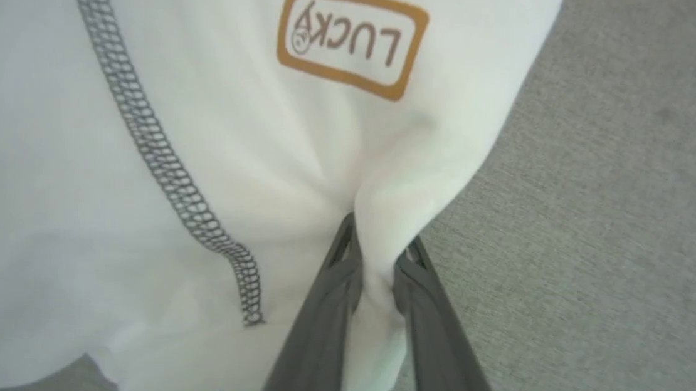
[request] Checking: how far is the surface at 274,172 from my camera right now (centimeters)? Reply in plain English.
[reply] The z-distance from the camera to the surface at 274,172 is 10.4 cm.
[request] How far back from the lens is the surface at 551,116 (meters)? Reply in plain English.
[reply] The depth of the surface at 551,116 is 0.110 m.
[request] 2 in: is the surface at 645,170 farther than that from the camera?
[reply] Yes.
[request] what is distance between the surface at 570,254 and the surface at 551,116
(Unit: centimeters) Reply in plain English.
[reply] The real-world distance between the surface at 570,254 and the surface at 551,116 is approximately 5.3 cm.
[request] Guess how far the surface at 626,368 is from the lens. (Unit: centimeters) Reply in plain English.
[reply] The estimated depth of the surface at 626,368 from the camera is 11.6 cm.
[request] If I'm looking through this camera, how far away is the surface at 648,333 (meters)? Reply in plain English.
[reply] From the lens, the surface at 648,333 is about 0.115 m away.
